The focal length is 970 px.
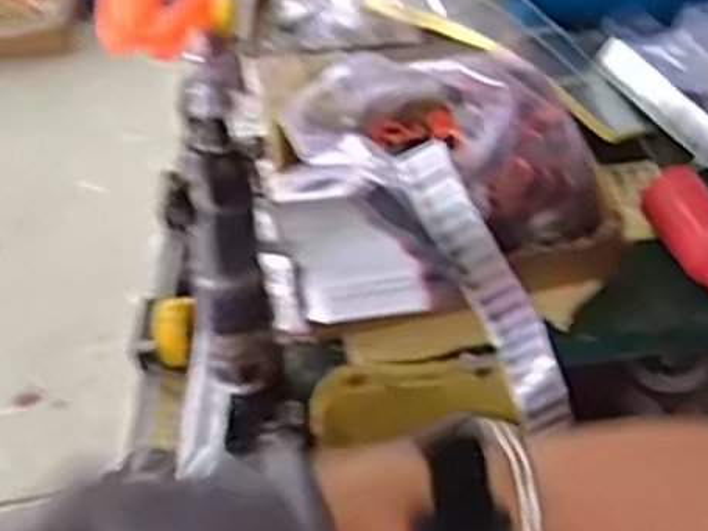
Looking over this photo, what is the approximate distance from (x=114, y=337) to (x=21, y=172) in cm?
23.2

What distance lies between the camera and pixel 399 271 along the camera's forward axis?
1.858 feet

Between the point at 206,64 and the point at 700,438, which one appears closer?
the point at 700,438

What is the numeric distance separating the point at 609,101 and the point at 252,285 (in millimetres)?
350

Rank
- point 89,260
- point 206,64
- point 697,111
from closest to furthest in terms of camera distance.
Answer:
1. point 206,64
2. point 697,111
3. point 89,260

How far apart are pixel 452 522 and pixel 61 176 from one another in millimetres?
658

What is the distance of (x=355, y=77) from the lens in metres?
0.711

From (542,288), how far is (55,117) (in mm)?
538

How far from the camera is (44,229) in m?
0.881

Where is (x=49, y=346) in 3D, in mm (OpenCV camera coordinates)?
(-221, 59, 785)

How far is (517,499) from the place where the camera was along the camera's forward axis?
1.159ft

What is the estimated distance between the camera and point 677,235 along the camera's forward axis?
640 mm

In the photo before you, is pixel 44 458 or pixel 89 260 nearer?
pixel 44 458

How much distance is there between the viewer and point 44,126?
0.961m

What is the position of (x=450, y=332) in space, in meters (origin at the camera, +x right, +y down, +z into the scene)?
(0.062, 0.042, 0.617)

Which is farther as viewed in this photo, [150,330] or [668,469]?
[150,330]

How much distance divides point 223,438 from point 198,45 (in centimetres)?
23.2

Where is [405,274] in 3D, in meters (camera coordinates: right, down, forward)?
(0.031, 0.005, 0.565)

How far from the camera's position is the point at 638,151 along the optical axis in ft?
2.457

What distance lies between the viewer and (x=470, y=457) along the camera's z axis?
35.7 cm

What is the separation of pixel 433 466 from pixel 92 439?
16.29 inches

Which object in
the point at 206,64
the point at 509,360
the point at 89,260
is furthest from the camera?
the point at 89,260

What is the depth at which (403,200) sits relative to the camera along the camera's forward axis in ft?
1.962
